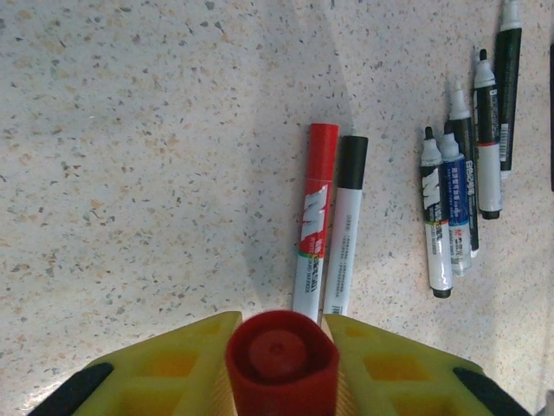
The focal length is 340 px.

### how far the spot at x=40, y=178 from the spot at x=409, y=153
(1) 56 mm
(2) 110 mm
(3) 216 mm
3

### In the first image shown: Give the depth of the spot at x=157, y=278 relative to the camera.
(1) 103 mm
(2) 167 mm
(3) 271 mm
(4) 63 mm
2

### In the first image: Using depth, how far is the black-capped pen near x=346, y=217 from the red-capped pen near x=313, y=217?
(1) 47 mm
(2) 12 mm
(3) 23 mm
3

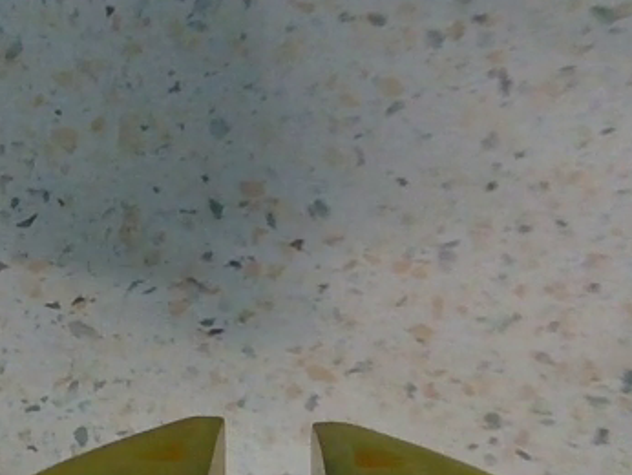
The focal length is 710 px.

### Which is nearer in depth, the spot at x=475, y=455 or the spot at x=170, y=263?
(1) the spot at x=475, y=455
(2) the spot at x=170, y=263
2

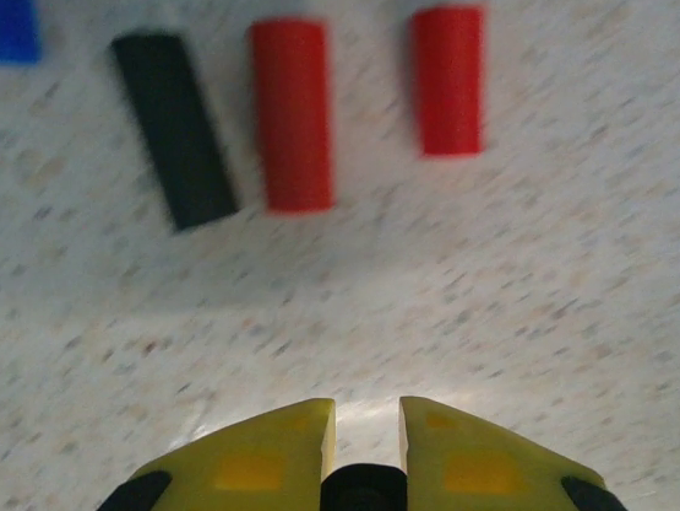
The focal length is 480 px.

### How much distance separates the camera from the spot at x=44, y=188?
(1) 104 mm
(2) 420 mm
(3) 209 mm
1

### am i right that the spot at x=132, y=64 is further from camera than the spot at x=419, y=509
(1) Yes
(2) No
1

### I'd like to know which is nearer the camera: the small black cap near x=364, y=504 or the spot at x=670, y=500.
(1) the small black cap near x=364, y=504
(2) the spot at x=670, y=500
1

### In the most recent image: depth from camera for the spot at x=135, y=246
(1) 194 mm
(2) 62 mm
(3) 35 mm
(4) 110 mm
4

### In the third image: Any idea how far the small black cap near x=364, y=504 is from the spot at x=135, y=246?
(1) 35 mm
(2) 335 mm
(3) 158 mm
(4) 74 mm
4

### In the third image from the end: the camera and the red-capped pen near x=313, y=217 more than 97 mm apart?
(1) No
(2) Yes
2

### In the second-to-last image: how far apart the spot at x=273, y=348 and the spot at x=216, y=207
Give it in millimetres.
26 mm

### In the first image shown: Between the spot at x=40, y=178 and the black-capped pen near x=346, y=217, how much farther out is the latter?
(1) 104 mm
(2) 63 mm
2

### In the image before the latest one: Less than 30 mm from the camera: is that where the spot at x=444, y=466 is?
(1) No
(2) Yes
1

